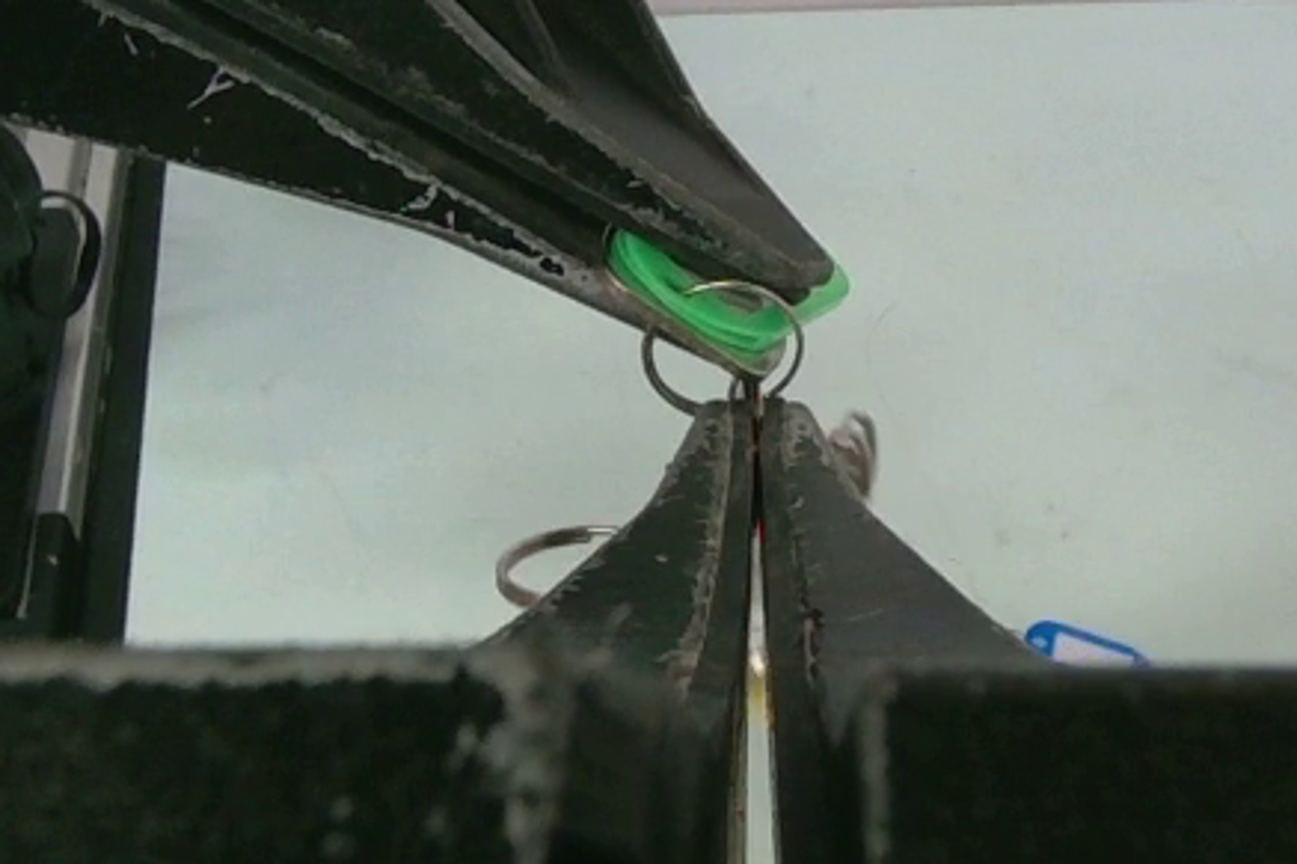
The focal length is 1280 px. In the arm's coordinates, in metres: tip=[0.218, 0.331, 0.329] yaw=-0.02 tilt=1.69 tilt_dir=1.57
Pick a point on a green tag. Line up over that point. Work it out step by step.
Green tag: pixel (645, 268)
Going straight down, the gripper lands: below the image
Offset right in the image ≈ -0.015 m
Offset up in the image ≈ 0.010 m
Image right, in the arm's axes = (cos(yaw), sin(yaw)) = (cos(-0.02), sin(-0.02)) = (1.000, -0.020)
Image up, in the arm's axes = (-sin(yaw), cos(yaw)) = (0.020, 1.000)
Move = offset right · image right + offset up · image up = -0.015 · (1.000, -0.020) + 0.010 · (0.020, 1.000) = (-0.015, 0.010) m
Goal = tip + move = (0.218, 0.331) + (-0.015, 0.010) = (0.203, 0.341) m
Length of the move = √((-0.015)² + 0.010²) = 0.018 m
Lined up to begin with (within 0.02 m)? 0.018 < 0.02, so yes
